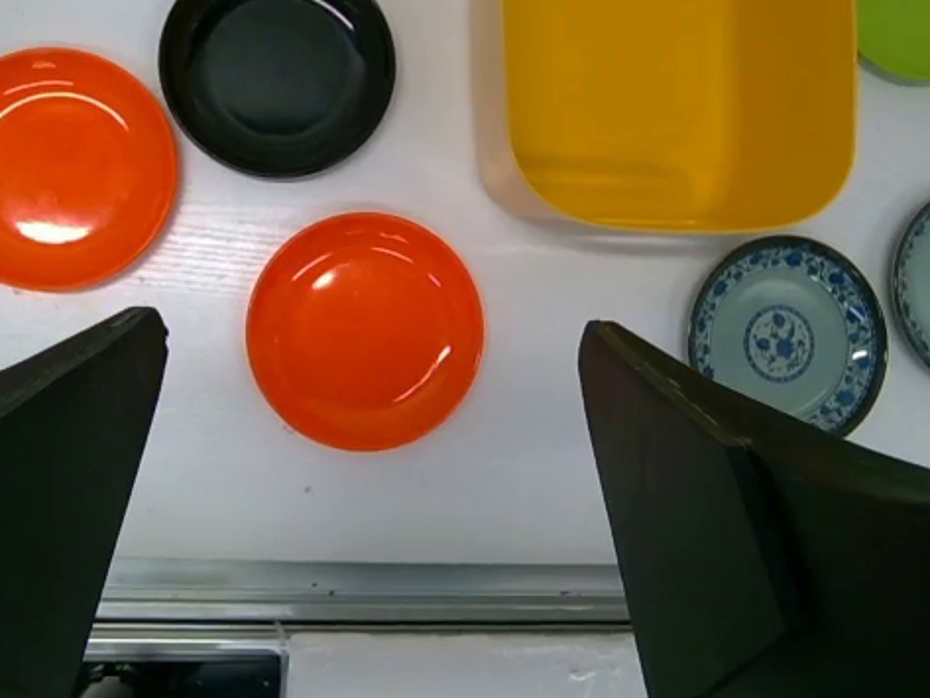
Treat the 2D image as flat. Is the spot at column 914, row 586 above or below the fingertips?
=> Below
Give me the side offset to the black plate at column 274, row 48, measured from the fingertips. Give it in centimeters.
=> Left by 7.9 centimeters
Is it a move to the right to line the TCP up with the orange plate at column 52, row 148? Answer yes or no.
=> No
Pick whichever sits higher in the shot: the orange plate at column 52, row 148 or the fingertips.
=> The orange plate at column 52, row 148
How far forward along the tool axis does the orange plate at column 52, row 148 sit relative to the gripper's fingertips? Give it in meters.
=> 0.269 meters
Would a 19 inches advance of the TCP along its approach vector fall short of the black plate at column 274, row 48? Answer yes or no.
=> No
